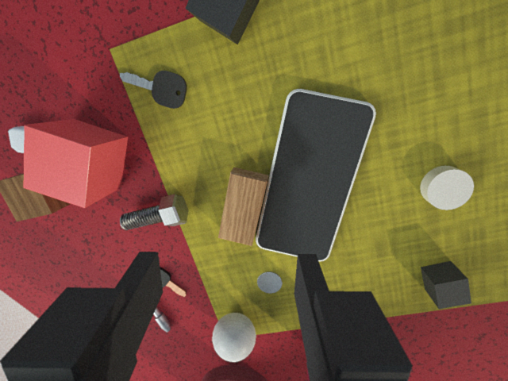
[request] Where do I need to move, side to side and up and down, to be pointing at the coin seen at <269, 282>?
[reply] right by 26 millimetres, then down by 105 millimetres
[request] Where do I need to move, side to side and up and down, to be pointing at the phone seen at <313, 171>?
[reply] right by 59 millimetres, then up by 10 millimetres
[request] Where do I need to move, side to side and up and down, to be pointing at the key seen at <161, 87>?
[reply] left by 63 millimetres, then up by 74 millimetres
